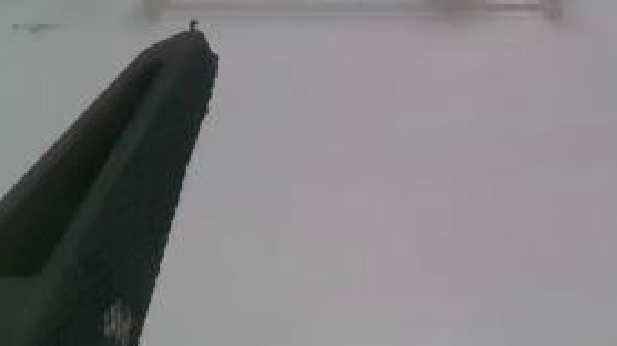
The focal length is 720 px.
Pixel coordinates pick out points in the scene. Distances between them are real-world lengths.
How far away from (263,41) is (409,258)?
0.554 feet

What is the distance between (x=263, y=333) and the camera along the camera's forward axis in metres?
0.27

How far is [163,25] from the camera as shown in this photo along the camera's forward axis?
0.42 meters

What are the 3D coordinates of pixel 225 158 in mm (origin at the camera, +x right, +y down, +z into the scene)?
(-36, -7, 337)

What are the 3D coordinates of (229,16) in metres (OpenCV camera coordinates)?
(-0.044, -0.090, 0.420)

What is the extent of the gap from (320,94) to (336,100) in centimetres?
1.0

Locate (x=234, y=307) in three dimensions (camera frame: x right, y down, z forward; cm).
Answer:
(-2.6, 4.9, 28.1)

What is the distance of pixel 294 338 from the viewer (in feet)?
0.88

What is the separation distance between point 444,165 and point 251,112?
100mm

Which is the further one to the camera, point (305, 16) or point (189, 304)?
point (305, 16)

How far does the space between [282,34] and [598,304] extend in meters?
0.23

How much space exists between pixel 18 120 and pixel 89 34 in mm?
74

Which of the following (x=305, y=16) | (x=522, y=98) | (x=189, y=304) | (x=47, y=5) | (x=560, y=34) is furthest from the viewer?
(x=47, y=5)

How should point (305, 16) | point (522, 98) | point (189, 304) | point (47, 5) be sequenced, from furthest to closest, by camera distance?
point (47, 5) > point (305, 16) > point (522, 98) > point (189, 304)

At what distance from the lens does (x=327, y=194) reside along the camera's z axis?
0.31 m

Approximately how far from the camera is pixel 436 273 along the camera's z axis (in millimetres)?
278

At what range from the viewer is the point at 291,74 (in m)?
0.38

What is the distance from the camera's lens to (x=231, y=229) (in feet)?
1.01

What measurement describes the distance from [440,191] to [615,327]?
91mm

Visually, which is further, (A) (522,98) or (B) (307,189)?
(A) (522,98)

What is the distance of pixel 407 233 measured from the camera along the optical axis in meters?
0.29

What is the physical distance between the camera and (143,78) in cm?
10.9

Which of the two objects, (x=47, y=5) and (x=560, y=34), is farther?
(x=47, y=5)
